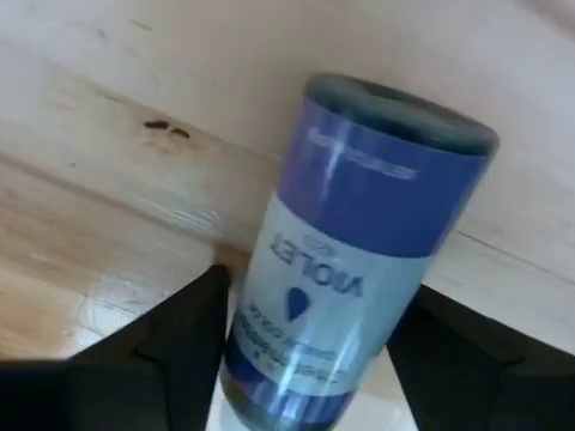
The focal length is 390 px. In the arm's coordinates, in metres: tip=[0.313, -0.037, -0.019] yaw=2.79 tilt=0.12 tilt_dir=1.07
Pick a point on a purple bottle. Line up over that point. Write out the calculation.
Purple bottle: pixel (351, 253)
Spot straight below the gripper: (304, 283)
Offset right in the image ≈ 0.005 m
Offset up in the image ≈ 0.031 m
Image right, in the arm's axes = (cos(yaw), sin(yaw)) = (cos(2.79), sin(2.79)) = (-0.939, 0.344)
Image up, in the arm's axes = (-sin(yaw), cos(yaw)) = (-0.344, -0.939)
Move = offset right × image right + offset up × image up = 0.005 × (-0.939, 0.344) + 0.031 × (-0.344, -0.939) = (-0.015, -0.027) m
Target = tip + move = (0.313, -0.037) + (-0.015, -0.027) = (0.298, -0.064) m
Distance to move = √((-0.015)² + (-0.027)²) = 0.031 m
Lined up before moving (within 0.02 m)? 0.031 ≥ 0.02, so no
